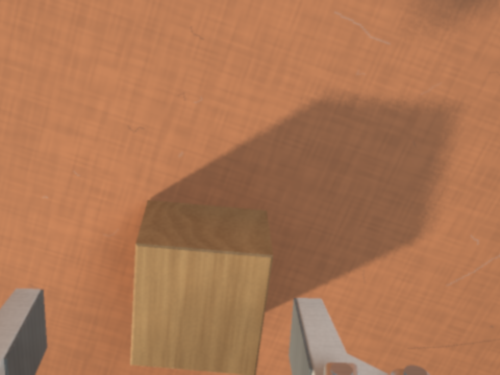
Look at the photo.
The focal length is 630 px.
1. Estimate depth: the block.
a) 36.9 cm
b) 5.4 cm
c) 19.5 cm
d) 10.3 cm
c
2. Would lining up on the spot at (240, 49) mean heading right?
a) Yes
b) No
a
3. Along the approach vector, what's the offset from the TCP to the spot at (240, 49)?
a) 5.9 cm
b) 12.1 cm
a
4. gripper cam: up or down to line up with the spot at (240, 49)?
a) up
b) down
a
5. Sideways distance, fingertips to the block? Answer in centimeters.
0.8 cm right
